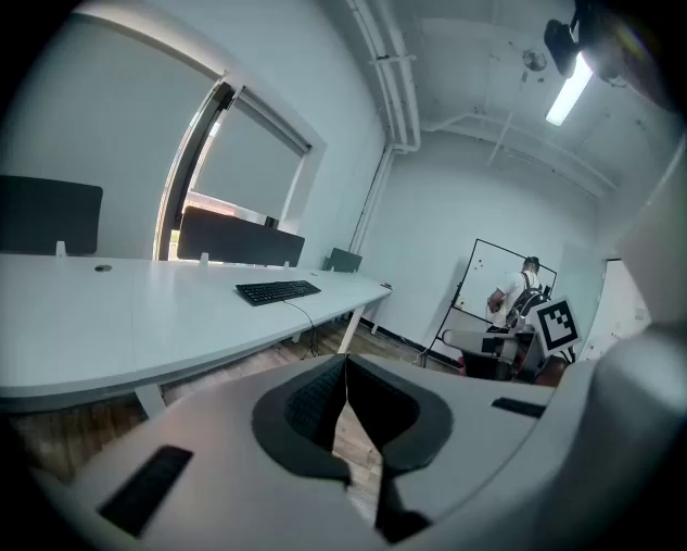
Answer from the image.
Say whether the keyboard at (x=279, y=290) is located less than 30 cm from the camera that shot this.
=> no
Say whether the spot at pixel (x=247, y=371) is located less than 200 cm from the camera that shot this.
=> yes
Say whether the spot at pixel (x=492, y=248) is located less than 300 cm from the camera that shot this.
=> yes
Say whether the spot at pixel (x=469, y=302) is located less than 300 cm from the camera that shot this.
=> yes
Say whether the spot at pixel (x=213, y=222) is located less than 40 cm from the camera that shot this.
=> no
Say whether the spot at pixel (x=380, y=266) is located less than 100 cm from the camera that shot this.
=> no
